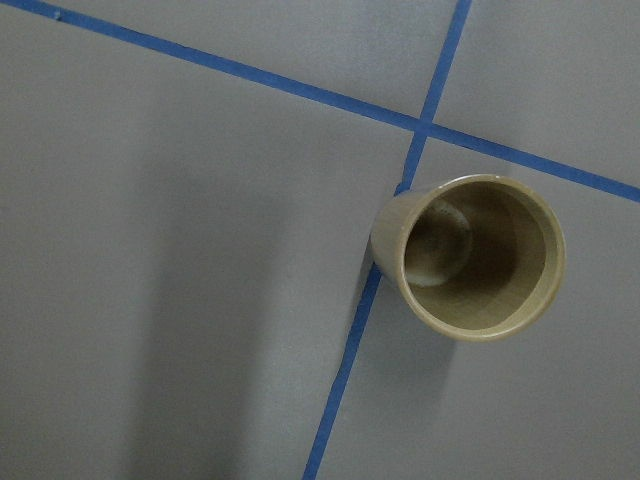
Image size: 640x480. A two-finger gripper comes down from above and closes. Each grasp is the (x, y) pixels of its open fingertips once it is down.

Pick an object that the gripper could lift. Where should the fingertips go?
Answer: [[371, 272], [512, 341]]

